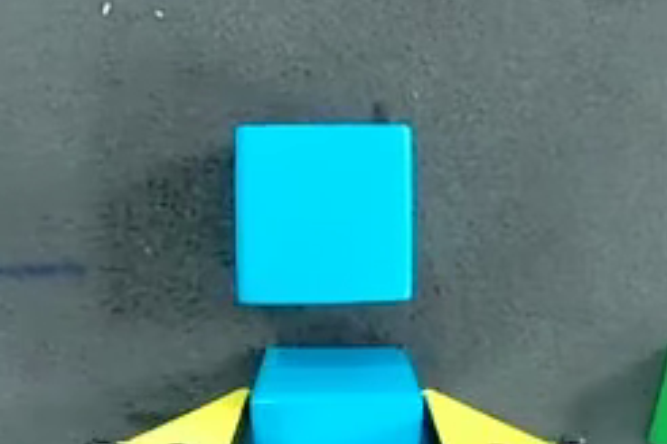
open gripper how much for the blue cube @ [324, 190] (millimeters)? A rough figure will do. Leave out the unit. 30
